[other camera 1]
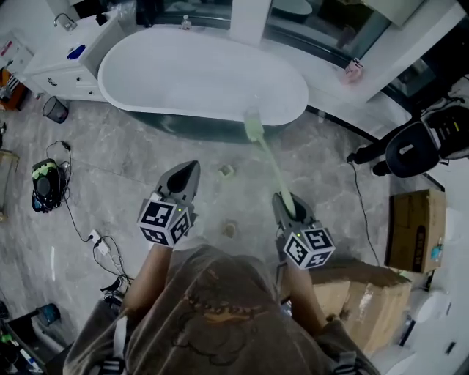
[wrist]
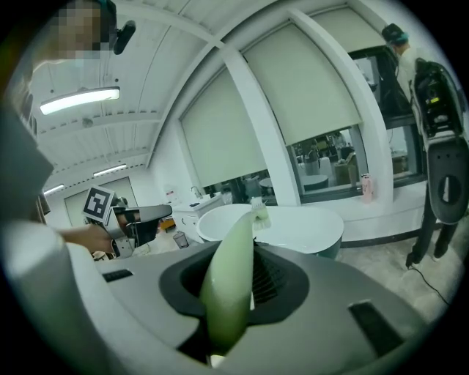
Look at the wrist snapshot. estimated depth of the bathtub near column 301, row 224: 0.9 meters
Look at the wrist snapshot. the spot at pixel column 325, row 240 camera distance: 0.6 meters
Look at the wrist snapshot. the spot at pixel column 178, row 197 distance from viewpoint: 2.6 meters
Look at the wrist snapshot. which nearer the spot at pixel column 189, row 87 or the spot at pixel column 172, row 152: The spot at pixel column 189, row 87
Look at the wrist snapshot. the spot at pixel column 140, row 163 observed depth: 4.0 meters
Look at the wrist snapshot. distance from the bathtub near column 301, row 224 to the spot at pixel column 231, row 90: 1.7 meters
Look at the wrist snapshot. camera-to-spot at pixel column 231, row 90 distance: 1.1 meters
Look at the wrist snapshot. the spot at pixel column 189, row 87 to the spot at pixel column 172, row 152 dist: 1.4 meters
